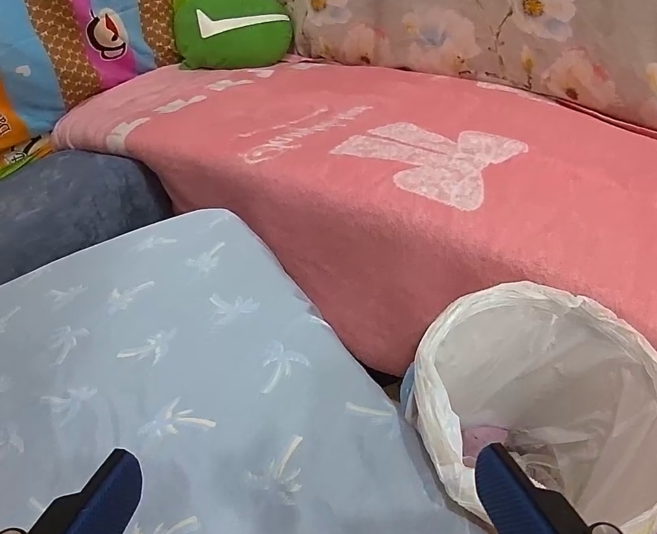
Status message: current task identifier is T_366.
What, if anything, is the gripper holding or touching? The gripper does not appear to be holding anything.
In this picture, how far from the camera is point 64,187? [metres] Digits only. 0.690
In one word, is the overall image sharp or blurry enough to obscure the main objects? Sharp
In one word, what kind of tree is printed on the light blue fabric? Palm
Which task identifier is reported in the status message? T_366
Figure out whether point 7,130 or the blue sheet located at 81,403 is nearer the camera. blue sheet located at 81,403
